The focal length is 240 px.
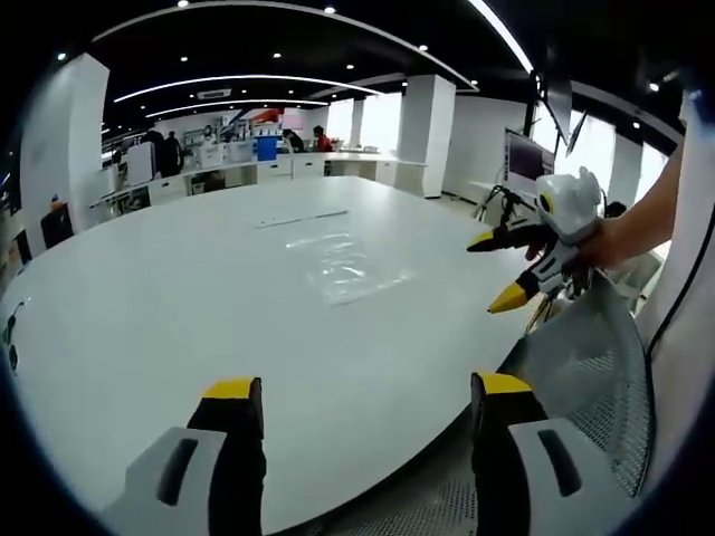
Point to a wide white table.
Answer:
(167, 302)

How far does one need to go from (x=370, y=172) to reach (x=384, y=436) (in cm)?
338.7

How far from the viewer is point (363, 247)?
509 mm

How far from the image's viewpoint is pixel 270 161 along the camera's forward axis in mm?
2228

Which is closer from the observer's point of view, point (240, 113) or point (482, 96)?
point (482, 96)

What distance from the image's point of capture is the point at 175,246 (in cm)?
43.6

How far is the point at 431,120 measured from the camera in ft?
11.922

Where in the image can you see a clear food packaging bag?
(341, 259)

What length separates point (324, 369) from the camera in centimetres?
24.0

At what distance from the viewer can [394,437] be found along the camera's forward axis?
0.579 feet

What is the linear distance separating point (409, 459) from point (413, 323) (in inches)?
7.40

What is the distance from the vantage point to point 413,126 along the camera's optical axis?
155.55 inches

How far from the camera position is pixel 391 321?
12.51 inches

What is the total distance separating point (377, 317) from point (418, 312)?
64 mm

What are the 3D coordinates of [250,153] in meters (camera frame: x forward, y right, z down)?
(2.226, -1.289, -1.302)

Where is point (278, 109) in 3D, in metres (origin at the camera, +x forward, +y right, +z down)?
(5.448, -2.516, -4.632)

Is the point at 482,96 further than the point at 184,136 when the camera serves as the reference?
No

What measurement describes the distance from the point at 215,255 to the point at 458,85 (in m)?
5.669

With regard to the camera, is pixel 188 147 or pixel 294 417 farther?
pixel 188 147
